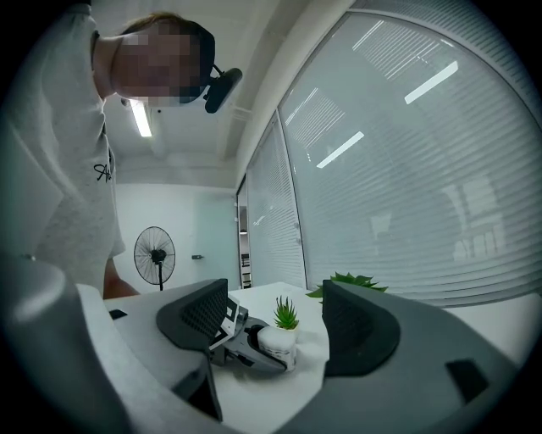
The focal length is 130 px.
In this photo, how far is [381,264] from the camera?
1.155 ft

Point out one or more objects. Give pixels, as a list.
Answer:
- container (280, 342)
- fan (153, 253)

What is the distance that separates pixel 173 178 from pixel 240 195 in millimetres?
1509

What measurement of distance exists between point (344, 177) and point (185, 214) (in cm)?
260.8

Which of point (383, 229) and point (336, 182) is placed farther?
point (336, 182)

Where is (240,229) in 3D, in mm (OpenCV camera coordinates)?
(-664, 219, 2627)

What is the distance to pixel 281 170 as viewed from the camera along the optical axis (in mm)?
989

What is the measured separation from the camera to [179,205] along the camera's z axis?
218.0cm

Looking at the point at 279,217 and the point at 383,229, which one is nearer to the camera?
the point at 383,229

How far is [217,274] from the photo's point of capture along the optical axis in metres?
2.181

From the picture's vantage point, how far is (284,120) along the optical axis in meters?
0.946

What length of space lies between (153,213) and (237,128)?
2349 mm

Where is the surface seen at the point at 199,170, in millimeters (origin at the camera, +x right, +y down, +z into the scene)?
(-1653, -1082, 2573)

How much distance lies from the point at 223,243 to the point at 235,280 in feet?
2.491

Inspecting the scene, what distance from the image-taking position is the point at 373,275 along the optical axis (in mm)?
372

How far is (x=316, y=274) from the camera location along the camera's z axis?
640mm

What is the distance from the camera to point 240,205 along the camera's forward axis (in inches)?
108.49

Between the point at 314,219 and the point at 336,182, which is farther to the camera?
the point at 314,219
